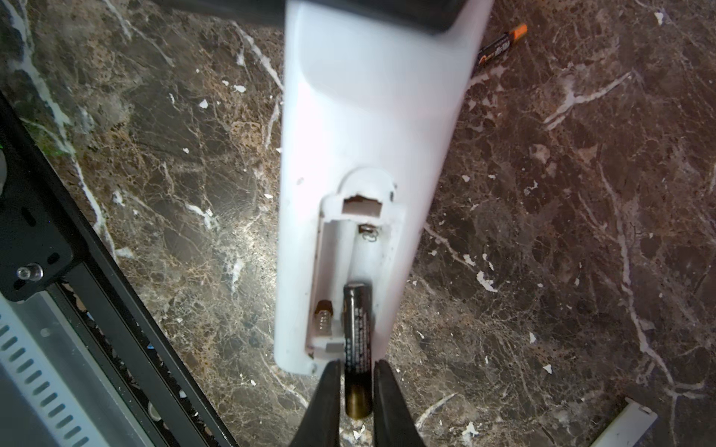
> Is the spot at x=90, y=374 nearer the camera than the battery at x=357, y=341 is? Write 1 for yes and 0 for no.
0
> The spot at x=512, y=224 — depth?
19.8 cm
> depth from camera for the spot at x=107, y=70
19.6 cm
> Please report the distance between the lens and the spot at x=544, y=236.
19.9 cm
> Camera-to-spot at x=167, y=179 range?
20.1 cm
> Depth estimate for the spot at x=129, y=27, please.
19.3 cm
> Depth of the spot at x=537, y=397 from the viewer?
20.9 cm
